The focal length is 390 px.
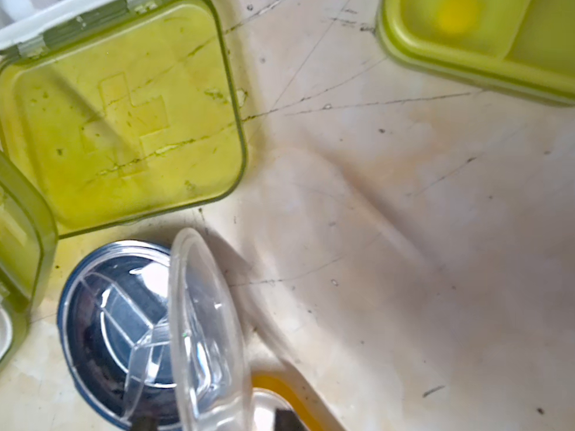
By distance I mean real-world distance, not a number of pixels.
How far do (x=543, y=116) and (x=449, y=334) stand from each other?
0.233 feet

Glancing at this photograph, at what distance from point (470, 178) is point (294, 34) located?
7.4cm

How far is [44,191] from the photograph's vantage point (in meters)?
0.15

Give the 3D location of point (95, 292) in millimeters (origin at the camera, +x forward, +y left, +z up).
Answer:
(143, 76, -28)

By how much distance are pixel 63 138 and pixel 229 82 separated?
7.4cm

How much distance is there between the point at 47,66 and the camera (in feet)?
0.47

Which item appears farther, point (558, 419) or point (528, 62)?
point (558, 419)

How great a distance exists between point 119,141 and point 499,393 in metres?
0.16

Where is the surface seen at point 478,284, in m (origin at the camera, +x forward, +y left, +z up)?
(0.147, -0.062, -0.022)

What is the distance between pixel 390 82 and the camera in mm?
141

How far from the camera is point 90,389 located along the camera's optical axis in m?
0.14

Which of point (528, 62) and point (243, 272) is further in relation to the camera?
point (243, 272)

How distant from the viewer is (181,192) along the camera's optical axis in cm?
14.9

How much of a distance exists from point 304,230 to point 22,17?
0.435ft

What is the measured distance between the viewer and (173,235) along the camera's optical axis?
0.498 feet

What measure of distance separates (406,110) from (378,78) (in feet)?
0.04

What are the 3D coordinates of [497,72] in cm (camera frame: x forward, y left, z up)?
(12.4, -5.6, 3.7)

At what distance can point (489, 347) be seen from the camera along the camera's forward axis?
0.15 m

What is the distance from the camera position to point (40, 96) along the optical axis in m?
0.15

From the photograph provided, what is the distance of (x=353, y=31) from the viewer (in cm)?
14.0
